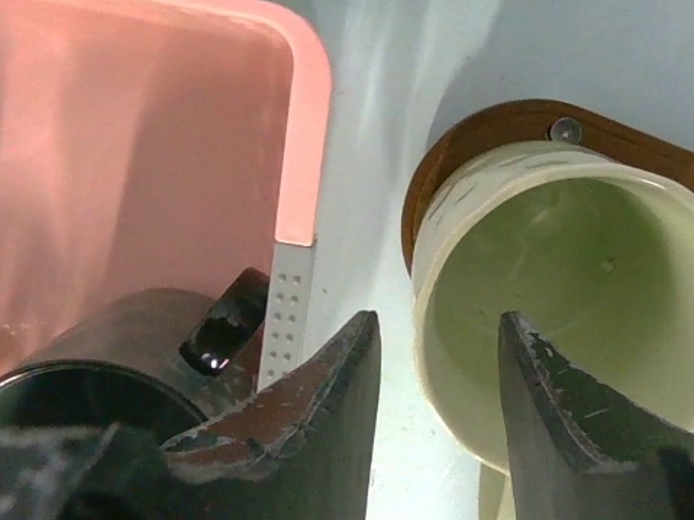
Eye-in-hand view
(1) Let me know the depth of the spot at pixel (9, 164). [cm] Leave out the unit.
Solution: 27.8
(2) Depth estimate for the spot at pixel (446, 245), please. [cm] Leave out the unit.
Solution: 15.5
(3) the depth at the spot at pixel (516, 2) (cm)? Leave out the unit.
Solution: 23.7
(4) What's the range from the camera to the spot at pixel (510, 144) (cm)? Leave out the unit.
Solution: 22.6
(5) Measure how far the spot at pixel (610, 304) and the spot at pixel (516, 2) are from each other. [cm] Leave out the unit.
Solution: 12.4
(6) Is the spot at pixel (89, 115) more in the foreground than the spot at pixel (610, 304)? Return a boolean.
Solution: false
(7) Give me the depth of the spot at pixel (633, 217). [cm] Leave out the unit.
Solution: 20.9
